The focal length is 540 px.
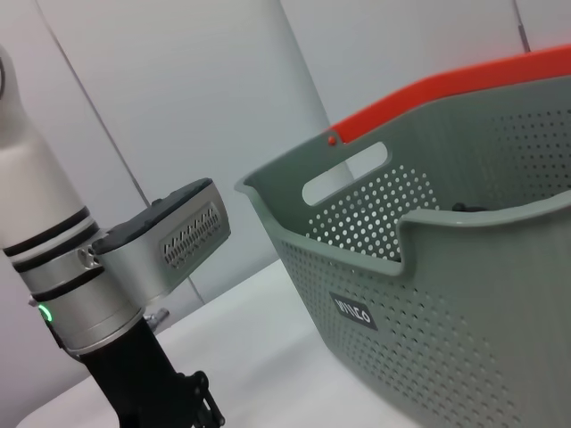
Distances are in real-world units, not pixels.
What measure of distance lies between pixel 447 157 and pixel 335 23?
0.23 meters

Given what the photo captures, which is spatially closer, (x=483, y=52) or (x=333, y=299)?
(x=333, y=299)

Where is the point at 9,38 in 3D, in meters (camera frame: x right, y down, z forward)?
(-0.353, -0.222, 0.682)

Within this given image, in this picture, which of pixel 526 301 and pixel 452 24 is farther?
pixel 452 24

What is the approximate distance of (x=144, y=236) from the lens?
363 mm

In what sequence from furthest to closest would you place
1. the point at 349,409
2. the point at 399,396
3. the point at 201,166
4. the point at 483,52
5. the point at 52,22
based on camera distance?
1. the point at 201,166
2. the point at 52,22
3. the point at 483,52
4. the point at 349,409
5. the point at 399,396

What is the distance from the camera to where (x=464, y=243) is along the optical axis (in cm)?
23.6

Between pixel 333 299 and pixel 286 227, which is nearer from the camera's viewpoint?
pixel 333 299

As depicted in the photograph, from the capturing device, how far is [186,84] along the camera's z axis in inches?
30.17

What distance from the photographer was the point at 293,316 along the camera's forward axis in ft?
2.13

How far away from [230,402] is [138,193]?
0.36 m

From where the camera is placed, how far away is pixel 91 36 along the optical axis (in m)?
0.71

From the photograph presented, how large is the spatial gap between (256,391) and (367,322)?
212mm

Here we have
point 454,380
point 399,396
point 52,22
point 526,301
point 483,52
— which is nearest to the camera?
point 526,301

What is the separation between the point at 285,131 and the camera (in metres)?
0.83

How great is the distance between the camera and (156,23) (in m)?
0.74

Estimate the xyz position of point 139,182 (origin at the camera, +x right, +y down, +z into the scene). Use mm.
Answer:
(-216, -48, 773)

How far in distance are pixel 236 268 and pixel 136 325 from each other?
1.455 ft

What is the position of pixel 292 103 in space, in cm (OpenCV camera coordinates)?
(0.1, -17.1, 82.2)

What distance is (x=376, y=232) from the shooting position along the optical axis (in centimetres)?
59.0

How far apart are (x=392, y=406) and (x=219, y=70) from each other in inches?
20.87

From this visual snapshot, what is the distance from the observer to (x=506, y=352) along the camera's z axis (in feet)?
0.85

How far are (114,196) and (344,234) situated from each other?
0.36 metres
